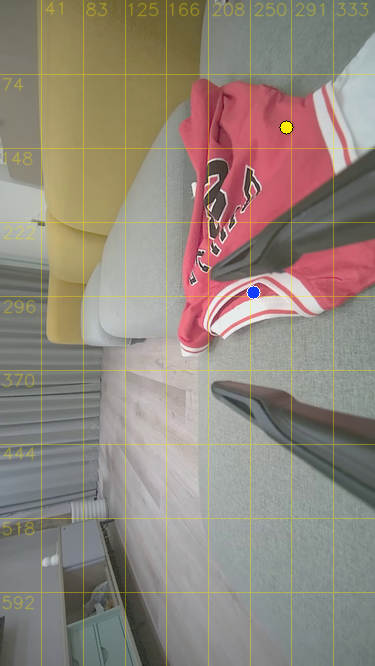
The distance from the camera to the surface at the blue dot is two hundred forty-four millimetres.
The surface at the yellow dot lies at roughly two hundred twenty-one millimetres from the camera.
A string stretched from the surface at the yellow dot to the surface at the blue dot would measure one hundred fifty millimetres.
